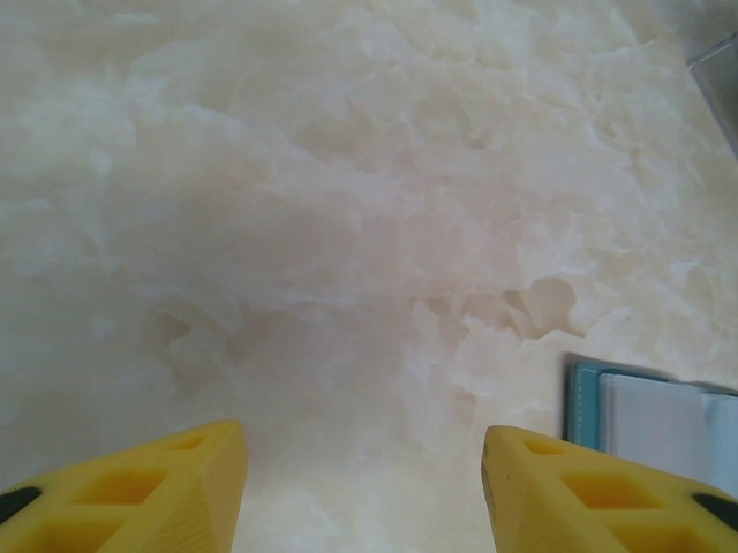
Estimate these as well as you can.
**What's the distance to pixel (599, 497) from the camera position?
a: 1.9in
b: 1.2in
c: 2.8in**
c

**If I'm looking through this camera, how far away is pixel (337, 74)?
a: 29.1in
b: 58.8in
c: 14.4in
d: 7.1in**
d

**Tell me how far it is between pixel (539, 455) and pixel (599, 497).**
0.4in

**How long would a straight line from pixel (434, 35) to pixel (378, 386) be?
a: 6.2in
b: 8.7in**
a

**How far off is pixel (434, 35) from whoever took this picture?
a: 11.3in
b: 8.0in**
b

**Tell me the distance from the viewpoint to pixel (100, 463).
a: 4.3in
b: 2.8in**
b

